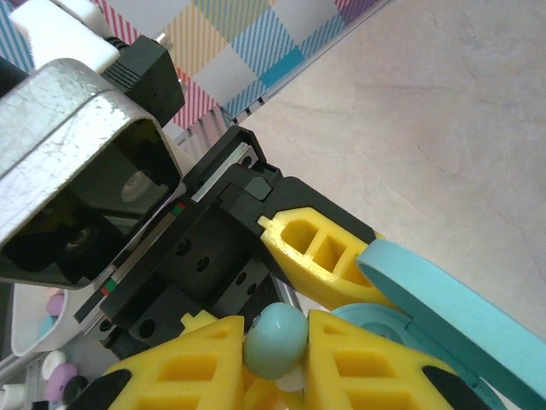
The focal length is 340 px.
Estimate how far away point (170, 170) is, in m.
0.089
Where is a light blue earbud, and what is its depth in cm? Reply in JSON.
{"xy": [275, 342], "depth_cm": 7.8}
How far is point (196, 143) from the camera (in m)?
0.618
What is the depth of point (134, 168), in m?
0.074
